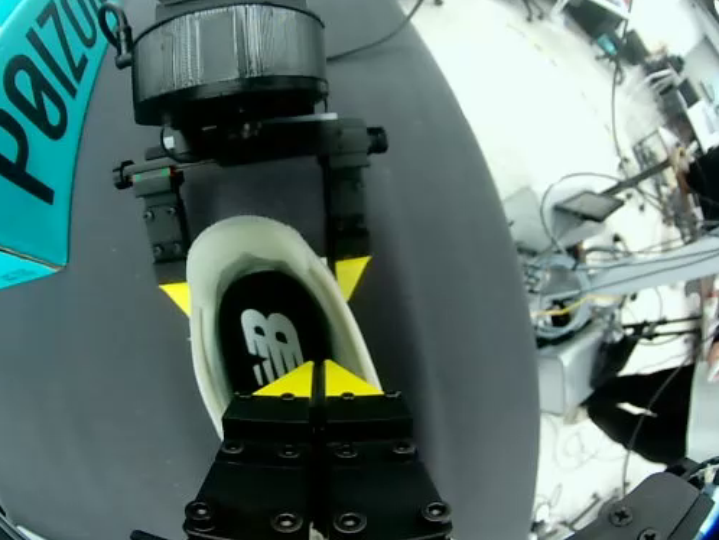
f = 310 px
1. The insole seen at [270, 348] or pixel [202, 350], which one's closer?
Pixel [202, 350].
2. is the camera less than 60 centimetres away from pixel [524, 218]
No.
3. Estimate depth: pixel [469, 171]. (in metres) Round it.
0.26 metres.
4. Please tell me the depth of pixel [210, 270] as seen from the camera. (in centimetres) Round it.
11 centimetres.
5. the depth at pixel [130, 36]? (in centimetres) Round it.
9 centimetres.
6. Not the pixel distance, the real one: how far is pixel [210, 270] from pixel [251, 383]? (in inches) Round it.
3 inches.
